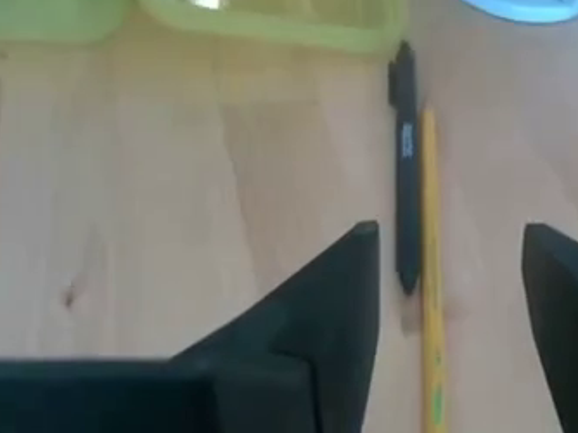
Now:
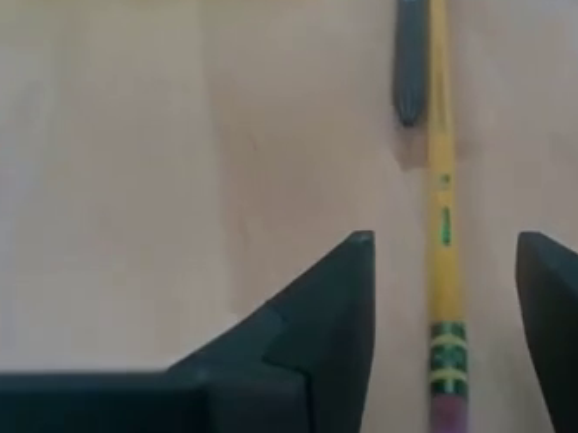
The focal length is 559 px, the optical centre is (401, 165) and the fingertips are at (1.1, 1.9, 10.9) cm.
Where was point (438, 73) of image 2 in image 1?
[431, 237]
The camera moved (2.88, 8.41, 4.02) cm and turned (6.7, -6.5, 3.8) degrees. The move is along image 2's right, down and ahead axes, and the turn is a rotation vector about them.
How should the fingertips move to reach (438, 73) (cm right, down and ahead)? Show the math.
Match in image 1: (431, 237)
Lens distortion: small
Corrected for the turn = (431, 237) rotated by (-6.7, 6.5, -3.8) degrees = (504, 302)
Shift in y = 302 - 73 = 229 px
Pixels from centre = 302 - 165 = 137 px
Depth = (focal length × move down - pixels from centre × move ahead) / shift = (559 × 8.41 - 137 × 4.02) / 229 = (4701.19 - 550.74) / 229 = 4150.45 / 229 = 18.1 cm
Right of the camera = (x - centre x) × depth / focal length = (438 - 401) × 18.1 / 559 = 1.2 cm
Down from the camera = (y - centre y) × depth / focal length = (73 - 165) × 18.1 / 559 = -3.0 cm
Offset = (right, down, depth) - fingertips = (1.2, -3.0, 18.1) - (1.1, 1.9, 10.9) = (0.1, -4.9, 7.2) cm
Between the fingers? no
